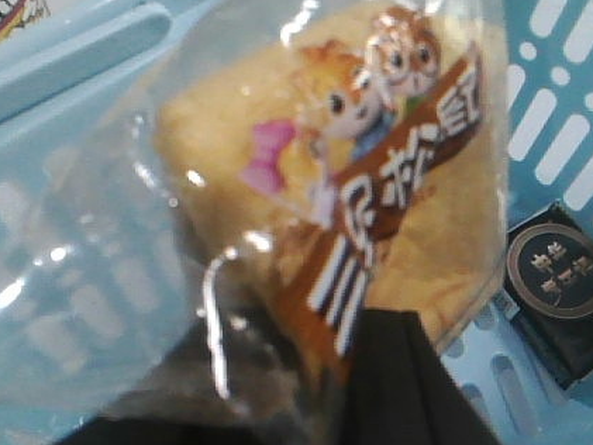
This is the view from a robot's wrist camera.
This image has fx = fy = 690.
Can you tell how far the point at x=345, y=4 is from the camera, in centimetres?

13.5 cm

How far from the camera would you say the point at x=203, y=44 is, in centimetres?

14.2 cm

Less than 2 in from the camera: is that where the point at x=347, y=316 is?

no

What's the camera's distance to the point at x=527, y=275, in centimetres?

32.6 cm

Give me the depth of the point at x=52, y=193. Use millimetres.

221 mm

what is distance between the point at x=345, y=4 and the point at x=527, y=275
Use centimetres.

22.6 cm

